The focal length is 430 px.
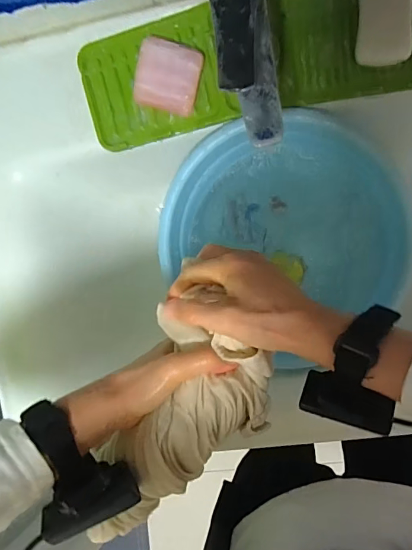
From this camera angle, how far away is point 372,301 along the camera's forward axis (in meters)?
0.514

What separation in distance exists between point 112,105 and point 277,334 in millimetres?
346

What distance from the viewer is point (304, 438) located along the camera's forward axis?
0.480 meters

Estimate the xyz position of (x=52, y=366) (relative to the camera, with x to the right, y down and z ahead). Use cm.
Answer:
(-19.8, 12.1, 57.0)

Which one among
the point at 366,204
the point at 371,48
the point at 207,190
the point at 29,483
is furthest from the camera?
the point at 207,190

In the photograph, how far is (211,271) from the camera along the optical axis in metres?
0.343

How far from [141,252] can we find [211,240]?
4.15 inches

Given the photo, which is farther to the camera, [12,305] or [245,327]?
[12,305]

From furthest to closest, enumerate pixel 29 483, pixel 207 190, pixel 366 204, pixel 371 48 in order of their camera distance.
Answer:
pixel 207 190 → pixel 366 204 → pixel 371 48 → pixel 29 483

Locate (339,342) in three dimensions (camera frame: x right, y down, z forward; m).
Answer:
(0.089, 0.045, 0.281)

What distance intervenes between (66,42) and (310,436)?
52.2 cm

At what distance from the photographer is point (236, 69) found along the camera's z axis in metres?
0.341

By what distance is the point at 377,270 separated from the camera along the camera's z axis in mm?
510

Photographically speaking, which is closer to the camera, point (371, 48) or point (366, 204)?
point (371, 48)

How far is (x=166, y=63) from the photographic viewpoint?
18.72 inches

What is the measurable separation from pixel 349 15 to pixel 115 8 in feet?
0.819

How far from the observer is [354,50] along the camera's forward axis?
456 mm

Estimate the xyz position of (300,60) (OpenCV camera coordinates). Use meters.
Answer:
(0.099, -0.220, 0.470)

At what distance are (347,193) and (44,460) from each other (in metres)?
0.422

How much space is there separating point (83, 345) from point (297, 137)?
38.0 cm

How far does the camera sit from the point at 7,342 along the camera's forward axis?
21.55 inches

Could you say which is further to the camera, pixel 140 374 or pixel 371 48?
pixel 371 48

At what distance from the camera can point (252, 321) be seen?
0.302 m
